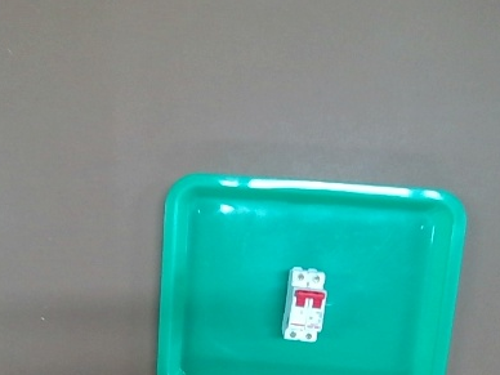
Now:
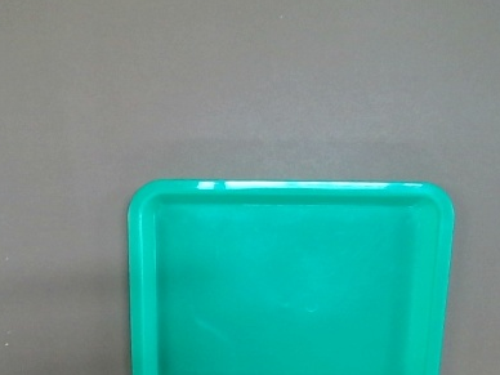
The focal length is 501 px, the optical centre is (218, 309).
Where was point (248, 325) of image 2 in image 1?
[268, 314]
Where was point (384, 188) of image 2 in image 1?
[402, 194]
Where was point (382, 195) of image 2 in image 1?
[399, 200]
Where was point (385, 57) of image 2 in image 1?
[409, 75]
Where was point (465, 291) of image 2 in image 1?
[474, 295]
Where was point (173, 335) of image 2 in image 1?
[198, 320]
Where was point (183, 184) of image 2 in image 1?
[217, 179]
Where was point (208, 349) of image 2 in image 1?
[229, 335]
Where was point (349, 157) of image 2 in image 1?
[371, 164]
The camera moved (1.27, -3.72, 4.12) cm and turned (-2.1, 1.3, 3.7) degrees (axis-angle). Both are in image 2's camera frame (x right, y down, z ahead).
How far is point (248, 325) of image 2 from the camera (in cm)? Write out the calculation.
In image 1: (268, 314)
Lens distortion: small
Without the rotation = (268, 314) rotated by (2.1, -1.3, -3.7) degrees = (256, 293)
Disparity in y = 293 − 325 = -32 px
Pixels from centre = 293 − 309 = -16 px
Depth = (focal length × move down − pixels from centre × move ahead) ÷ disparity = (501 × (-3.72) − (-16) × 4.12) ÷ (-32) = (-1863.72 − (-65.92)) ÷ (-32) = -1797.8 ÷ (-32) = 56.2 cm
